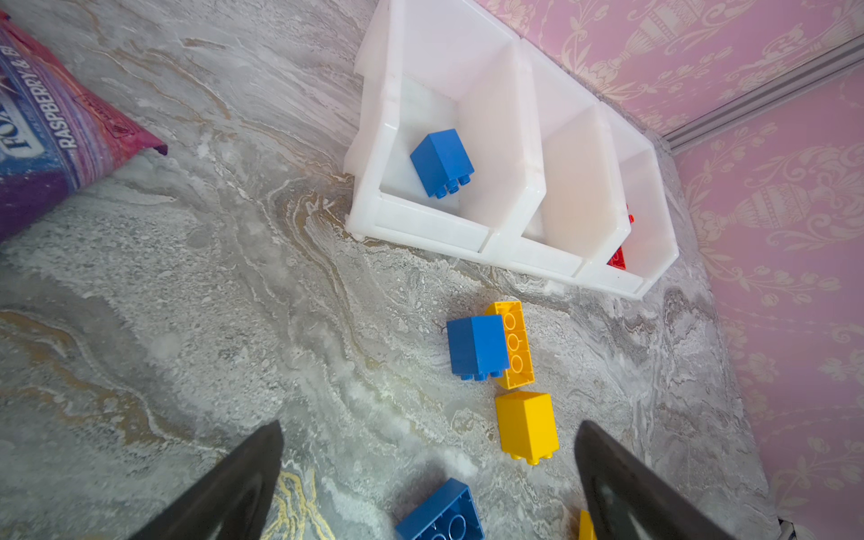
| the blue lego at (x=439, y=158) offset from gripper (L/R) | right: 9 millimetres |
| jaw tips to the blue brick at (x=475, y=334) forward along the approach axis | 112 millimetres |
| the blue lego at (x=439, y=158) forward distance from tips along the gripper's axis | 186 millimetres |
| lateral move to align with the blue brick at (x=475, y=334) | right: 34 millimetres |
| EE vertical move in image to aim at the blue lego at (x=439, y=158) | up |
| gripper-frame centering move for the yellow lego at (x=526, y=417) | right: 73 millimetres / down: 109 millimetres |
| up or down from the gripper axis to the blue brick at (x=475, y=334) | down |
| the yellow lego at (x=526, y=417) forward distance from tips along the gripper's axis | 92 millimetres |
